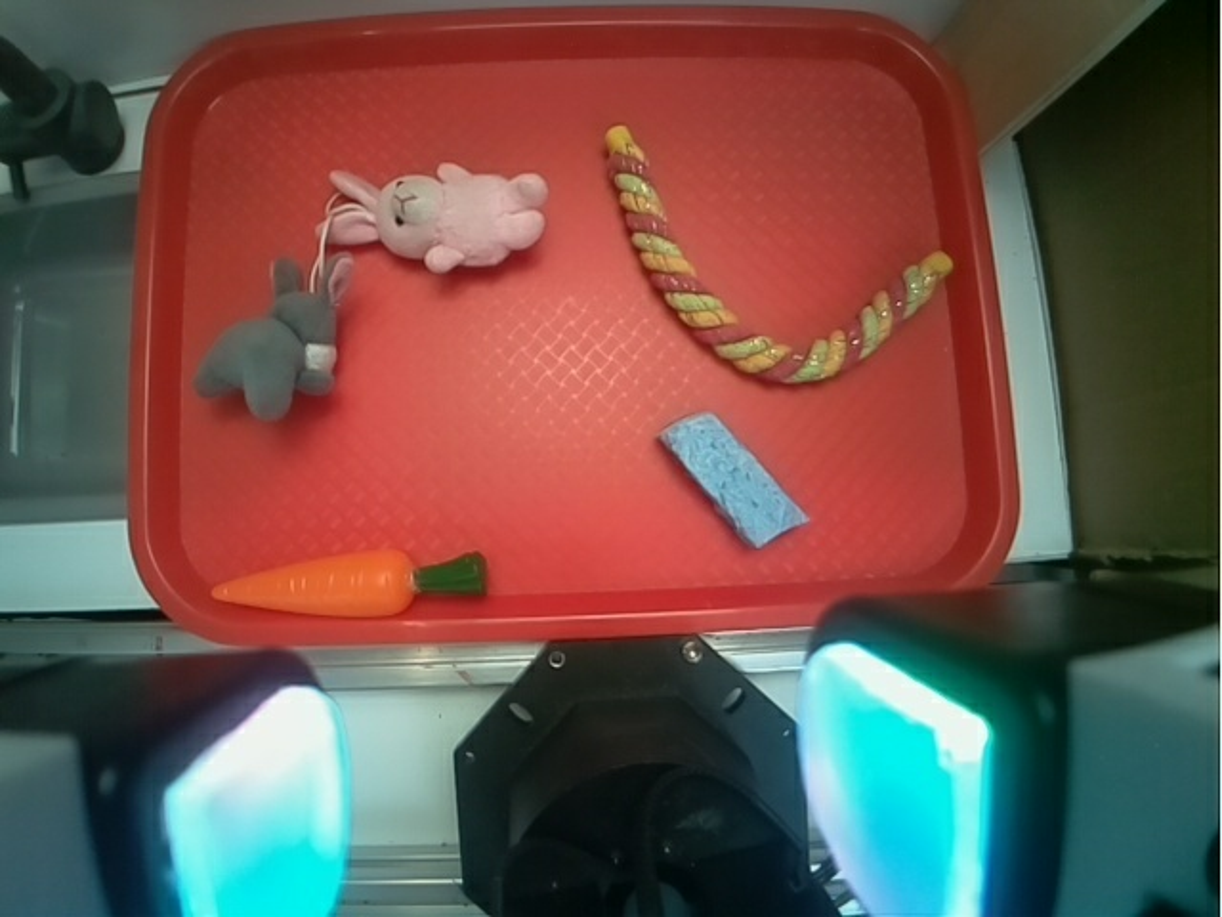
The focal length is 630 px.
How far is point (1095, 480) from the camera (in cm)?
30.3
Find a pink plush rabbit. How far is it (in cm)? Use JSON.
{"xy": [443, 211], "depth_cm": 28.0}
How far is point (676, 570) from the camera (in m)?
0.302
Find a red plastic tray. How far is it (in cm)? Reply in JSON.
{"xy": [573, 58], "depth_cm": 32.2}
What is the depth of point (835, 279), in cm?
31.4
